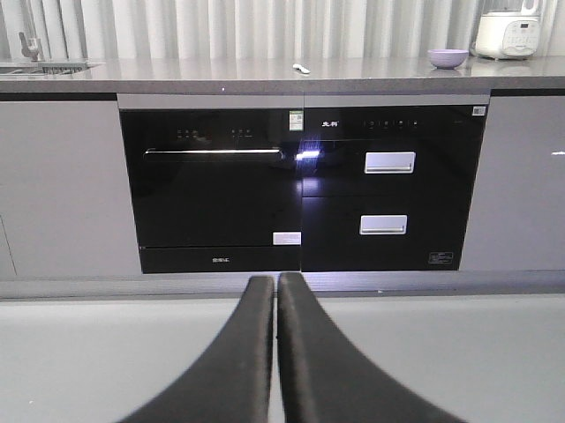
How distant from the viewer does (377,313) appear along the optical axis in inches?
61.90

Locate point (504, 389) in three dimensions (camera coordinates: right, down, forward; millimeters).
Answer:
(651, 551, 1237)

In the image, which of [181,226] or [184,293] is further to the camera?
[184,293]

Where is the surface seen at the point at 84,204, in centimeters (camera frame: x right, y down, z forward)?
(-63.1, 4.0, 148.1)

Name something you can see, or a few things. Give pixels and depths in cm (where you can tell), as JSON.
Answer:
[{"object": "grey countertop", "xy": [222, 74]}, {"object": "sink", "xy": [40, 66], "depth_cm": 166.4}, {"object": "rice cooker", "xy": [508, 30], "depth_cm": 167.9}, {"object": "small pale spoon", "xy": [302, 67]}, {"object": "lavender bowl", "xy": [448, 59], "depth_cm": 147.1}]

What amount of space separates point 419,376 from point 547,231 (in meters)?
0.723

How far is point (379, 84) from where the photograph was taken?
4.411 feet

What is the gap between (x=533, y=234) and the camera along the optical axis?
157.5 cm

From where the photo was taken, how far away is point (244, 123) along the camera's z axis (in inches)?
54.87

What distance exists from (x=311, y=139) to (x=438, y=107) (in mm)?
408

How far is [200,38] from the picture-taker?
1935mm

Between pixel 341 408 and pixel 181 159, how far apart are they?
55.35 inches

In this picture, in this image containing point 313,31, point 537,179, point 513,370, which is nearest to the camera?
point 513,370

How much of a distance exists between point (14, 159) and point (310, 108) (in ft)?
3.133

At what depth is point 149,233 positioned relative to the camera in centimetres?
153.0

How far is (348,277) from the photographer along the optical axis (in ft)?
5.383

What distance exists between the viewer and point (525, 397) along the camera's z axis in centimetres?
121.1

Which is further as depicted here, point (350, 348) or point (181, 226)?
point (181, 226)
